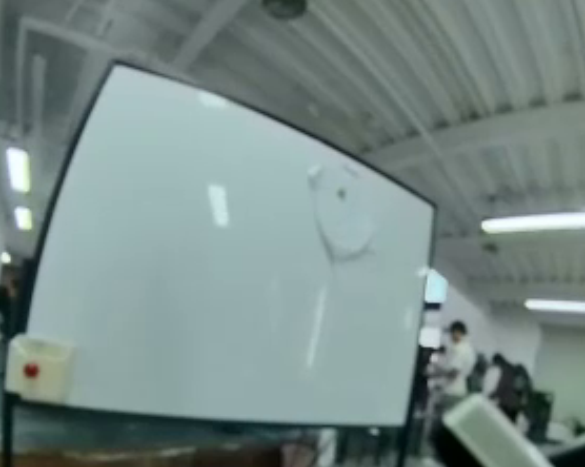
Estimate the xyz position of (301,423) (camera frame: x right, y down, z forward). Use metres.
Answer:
(0.021, 0.541, 0.797)

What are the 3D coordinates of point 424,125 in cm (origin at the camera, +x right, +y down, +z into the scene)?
(101.9, -91.3, 253.2)

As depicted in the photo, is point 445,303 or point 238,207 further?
point 445,303

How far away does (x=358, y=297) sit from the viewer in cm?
99.0

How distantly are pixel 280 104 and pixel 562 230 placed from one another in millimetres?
3230

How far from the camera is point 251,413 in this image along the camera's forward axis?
2.448 ft

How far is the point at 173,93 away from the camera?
896mm

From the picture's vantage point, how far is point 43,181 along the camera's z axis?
3294 mm

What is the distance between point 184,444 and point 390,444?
2161 millimetres

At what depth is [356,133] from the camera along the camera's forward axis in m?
2.854

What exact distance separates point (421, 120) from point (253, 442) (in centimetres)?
280.6

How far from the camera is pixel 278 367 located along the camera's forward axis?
32.09 inches

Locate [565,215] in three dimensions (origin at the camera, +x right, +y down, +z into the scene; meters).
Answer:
(2.266, -0.321, 2.259)

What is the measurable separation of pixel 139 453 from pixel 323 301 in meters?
1.556

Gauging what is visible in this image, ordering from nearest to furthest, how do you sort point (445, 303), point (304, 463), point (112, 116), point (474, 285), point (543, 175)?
point (112, 116)
point (304, 463)
point (543, 175)
point (445, 303)
point (474, 285)

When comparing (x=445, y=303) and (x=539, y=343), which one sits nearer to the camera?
(x=445, y=303)

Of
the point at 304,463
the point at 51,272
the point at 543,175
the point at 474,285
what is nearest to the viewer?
the point at 51,272

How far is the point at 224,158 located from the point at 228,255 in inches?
10.68

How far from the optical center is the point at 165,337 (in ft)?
2.350

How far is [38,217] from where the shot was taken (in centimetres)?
361.4

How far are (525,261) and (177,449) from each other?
4.904 meters

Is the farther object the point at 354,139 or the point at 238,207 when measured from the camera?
the point at 354,139

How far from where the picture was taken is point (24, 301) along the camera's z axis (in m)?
0.605
